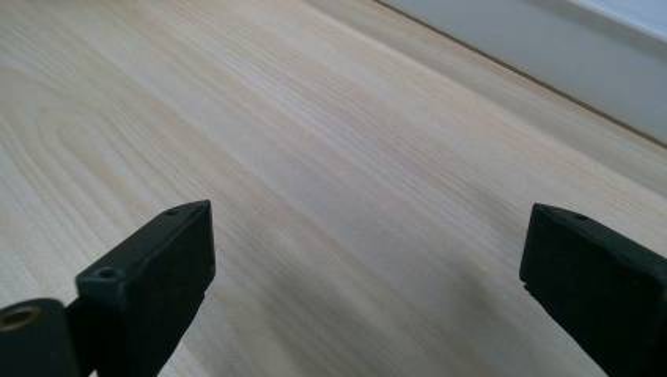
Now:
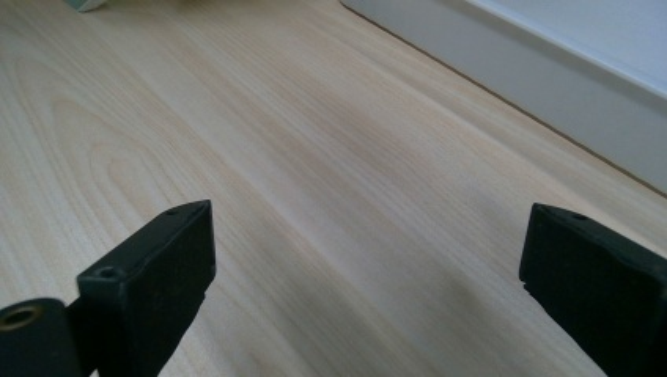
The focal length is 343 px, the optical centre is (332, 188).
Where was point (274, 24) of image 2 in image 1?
out of view
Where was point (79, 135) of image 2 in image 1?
[24, 103]
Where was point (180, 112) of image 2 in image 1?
[130, 73]
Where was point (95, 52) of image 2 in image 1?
[35, 20]
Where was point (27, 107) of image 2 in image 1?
out of view
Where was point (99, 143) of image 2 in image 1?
[47, 109]
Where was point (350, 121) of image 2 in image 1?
[302, 69]
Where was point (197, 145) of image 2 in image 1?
[149, 103]
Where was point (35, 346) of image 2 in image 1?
on the gripper
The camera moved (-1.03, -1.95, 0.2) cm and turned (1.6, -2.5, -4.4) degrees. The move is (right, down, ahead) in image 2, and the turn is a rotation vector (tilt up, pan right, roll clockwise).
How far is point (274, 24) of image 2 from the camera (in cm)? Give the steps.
Match in image 1: out of view, so can't triangulate
Estimated depth ≈ 18.0 cm
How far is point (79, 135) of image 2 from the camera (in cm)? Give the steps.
Match in image 1: (24, 103)
Lens distortion: small
Corrected for the turn = (24, 103) rotated by (-1.6, 2.5, 4.4) degrees = (59, 94)
Shift in y = 94 - 135 = -41 px
Pixels from centre = 94 - 188 = -94 px
Depth = (focal length * move down - pixels from centre * move ahead) / shift = (343 * (-1.95) - (-94) * 0.2) / (-41) = (-668.85 - (-18.8)) / (-41) = -650.05 / (-41) = 15.9 cm
